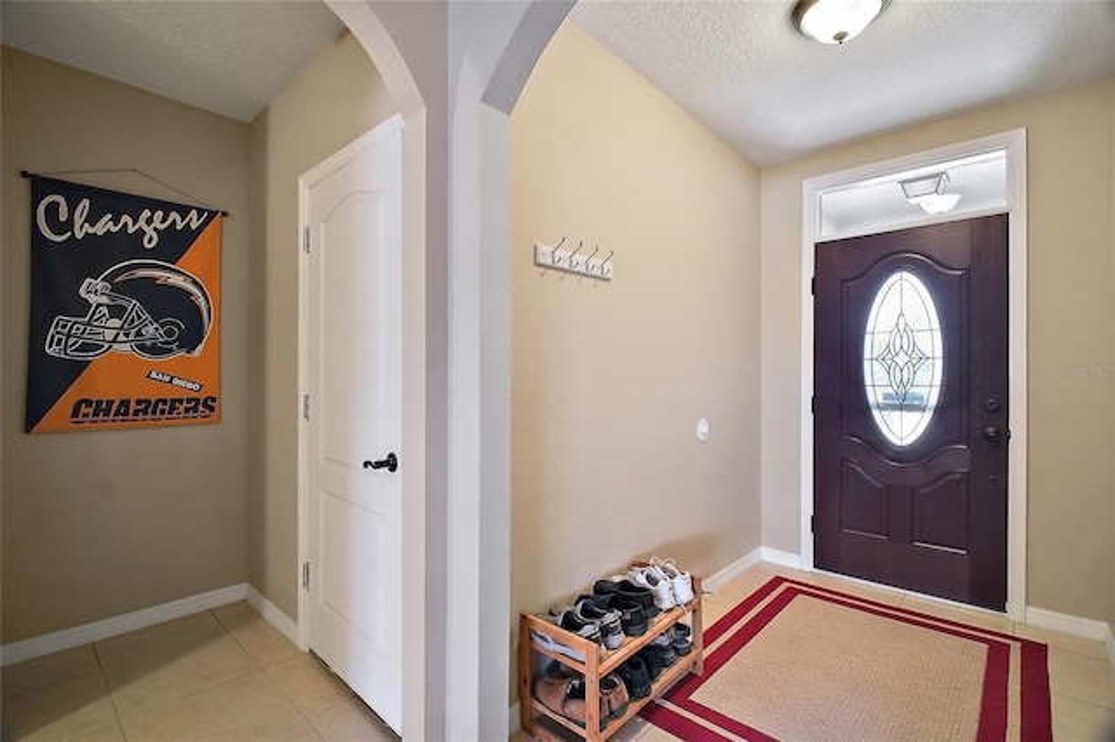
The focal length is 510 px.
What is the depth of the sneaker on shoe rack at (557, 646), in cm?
172.4
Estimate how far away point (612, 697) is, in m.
1.70
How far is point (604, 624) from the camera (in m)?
1.76
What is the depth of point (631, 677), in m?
1.79
